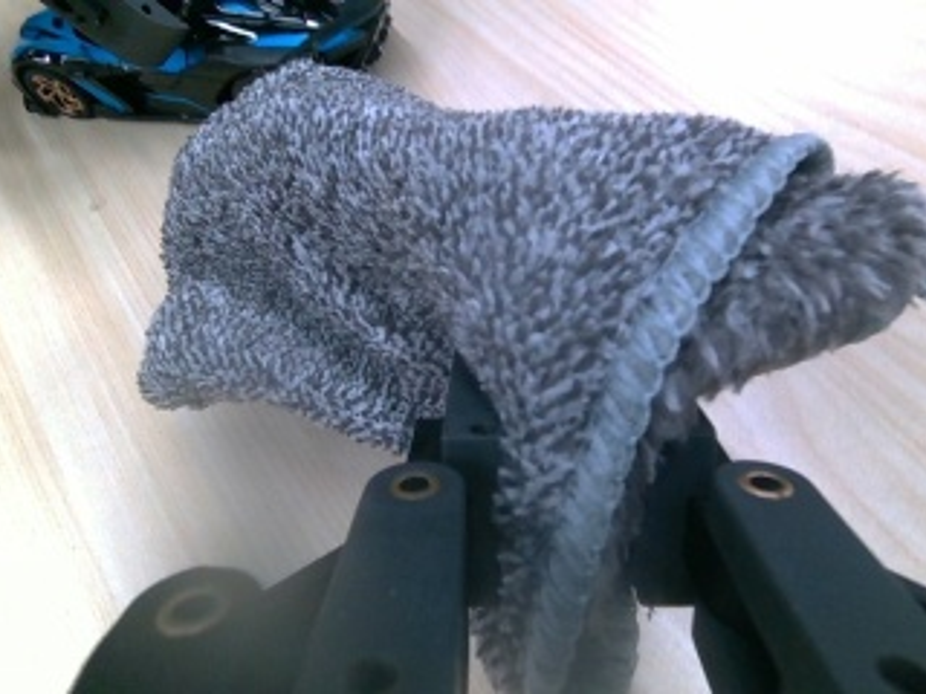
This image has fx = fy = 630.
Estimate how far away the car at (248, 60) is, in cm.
21.3
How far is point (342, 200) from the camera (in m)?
0.094
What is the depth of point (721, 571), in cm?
6.9
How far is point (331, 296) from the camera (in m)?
0.104
